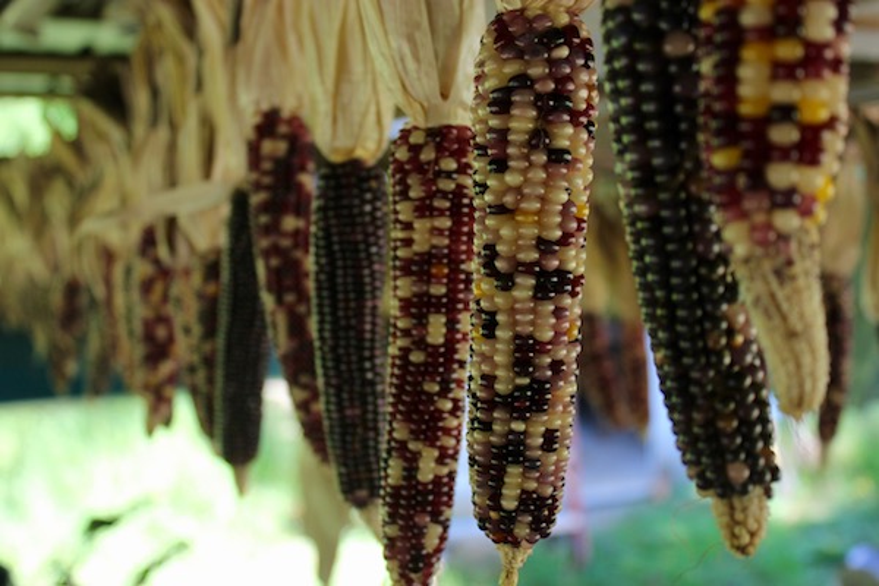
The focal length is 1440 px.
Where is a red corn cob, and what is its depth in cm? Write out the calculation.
Location: (286, 254)
Edges: (271, 110), (321, 459)
Apparent size = √((321 − 271)² + (459 − 110)²) = 353 px
Real size ≈ 18.0 cm
Depth = focal length × real size ÷ apparent size = 1440 × 18.0 ÷ 353 = 73.4 cm
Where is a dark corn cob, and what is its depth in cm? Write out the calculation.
Location: (529, 267)
Edges: (512, 583), (538, 12)
Apparent size = √((538 − 512)² + (583 − 12)²) = 572 px
Real size ≈ 20.3 cm
Depth = focal length × real size ÷ apparent size = 1440 × 20.3 ÷ 572 = 51.1 cm
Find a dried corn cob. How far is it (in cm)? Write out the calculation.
Location: (352, 318)
Edges: (346, 163), (355, 506)
Apparent size = √((355 − 346)² + (506 − 163)²) = 343 px
Real size ≈ 15.9 cm
Depth = focal length × real size ÷ apparent size = 1440 × 15.9 ÷ 343 = 66.8 cm
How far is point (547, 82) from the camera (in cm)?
50.5
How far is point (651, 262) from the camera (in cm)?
47.1
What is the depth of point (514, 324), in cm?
51.1
